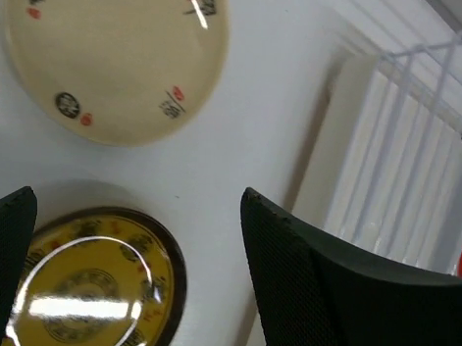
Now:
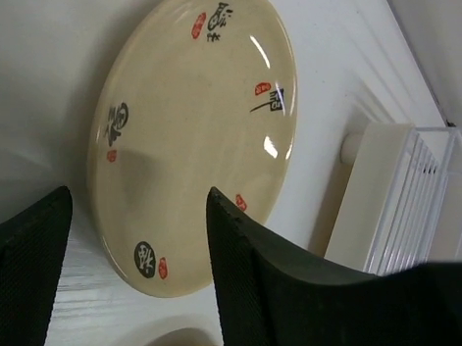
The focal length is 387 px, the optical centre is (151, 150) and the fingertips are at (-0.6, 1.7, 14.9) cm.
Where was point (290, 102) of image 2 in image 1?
[224, 8]
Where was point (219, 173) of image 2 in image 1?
[152, 59]
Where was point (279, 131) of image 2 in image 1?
[213, 32]
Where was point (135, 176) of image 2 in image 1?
[62, 38]
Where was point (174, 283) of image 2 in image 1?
[96, 133]
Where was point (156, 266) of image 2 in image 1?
[79, 115]
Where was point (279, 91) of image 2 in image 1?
out of view
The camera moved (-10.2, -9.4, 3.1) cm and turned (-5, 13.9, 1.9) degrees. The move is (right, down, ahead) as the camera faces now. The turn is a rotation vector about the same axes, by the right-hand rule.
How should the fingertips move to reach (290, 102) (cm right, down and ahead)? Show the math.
Match in image 1: (224, 8)
Lens distortion: small
Corrected for the turn = (224, 8) rotated by (5, -13.9, -1.9) degrees = (125, -30)
Disparity in x = 125 − 290 = -165 px
Pixels from centre = 125 − 151 = -26 px
Depth = (focal length × move right − pixels from centre × move ahead) ÷ disparity = (387 × (-10.2) − (-26) × 3.1) ÷ (-165) = (-3947.4 − (-80.6)) ÷ (-165) = -3866.8 ÷ (-165) = 23.4 cm
Right of the camera = (x − centre x) × depth ÷ focal length = (290 − 151) × 23.4 ÷ 387 = 8.4 cm
Down from the camera = (y − centre y) × depth ÷ focal length = (102 − 150) × 23.4 ÷ 387 = -2.9 cm
From the fingertips = (right, down, depth) − fingertips = (8.4, -2.9, 23.4) − (-0.6, 1.7, 14.9) = (9.0, -4.6, 8.5) cm
Would closing now pinch that exact spot? no
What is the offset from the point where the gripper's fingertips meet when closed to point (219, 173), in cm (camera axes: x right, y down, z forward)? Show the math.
Match in image 1: (152, 59)
Lens distortion: small
Corrected for the turn = (152, 59) rotated by (5, -13.9, -1.9) degrees = (51, 21)
Disparity in x = 51 − 219 = -168 px
Pixels from centre = 51 − 151 = -100 px
Depth = (focal length × move right − pixels from centre × move ahead) ÷ disparity = (387 × (-10.2) − (-100) × 3.1) ÷ (-168) = (-3947.4 − (-310)) ÷ (-168) = -3637.4 ÷ (-168) = 21.7 cm
Right of the camera = (x − centre x) × depth ÷ focal length = (219 − 151) × 21.7 ÷ 387 = 3.8 cm
Down from the camera = (y − centre y) × depth ÷ focal length = (173 − 150) × 21.7 ÷ 387 = 1.3 cm
From the fingertips = (right, down, depth) − fingertips = (3.8, 1.3, 21.7) − (-0.6, 1.7, 14.9) = (4.4, -0.4, 6.8) cm
Would closing now pinch that exact spot? no
